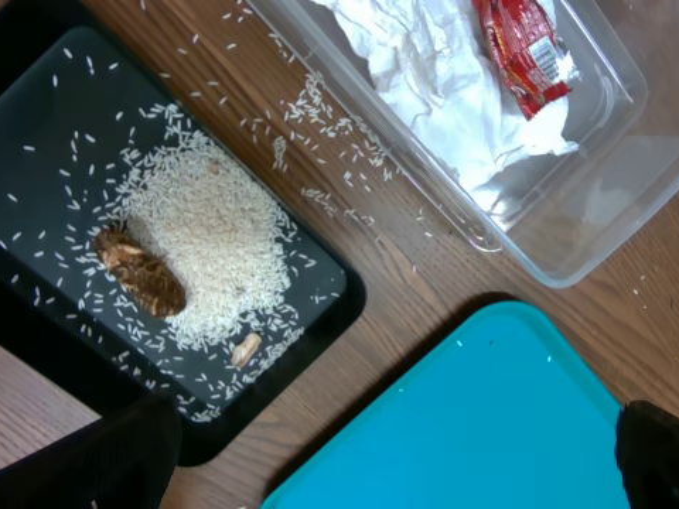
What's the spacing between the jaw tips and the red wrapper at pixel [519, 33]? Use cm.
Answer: 29.6
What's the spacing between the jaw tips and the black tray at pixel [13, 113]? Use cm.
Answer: 32.7
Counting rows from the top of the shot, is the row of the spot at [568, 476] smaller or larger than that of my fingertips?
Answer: larger
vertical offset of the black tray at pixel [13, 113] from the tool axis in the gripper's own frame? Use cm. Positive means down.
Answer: -2.8
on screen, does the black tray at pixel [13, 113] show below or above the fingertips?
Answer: above
